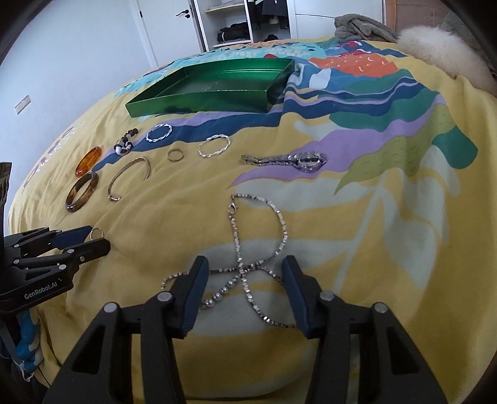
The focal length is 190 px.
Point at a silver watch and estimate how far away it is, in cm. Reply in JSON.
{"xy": [286, 159], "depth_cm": 16.6}
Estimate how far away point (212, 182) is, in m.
0.156
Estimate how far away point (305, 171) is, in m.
0.152
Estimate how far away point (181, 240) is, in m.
0.131
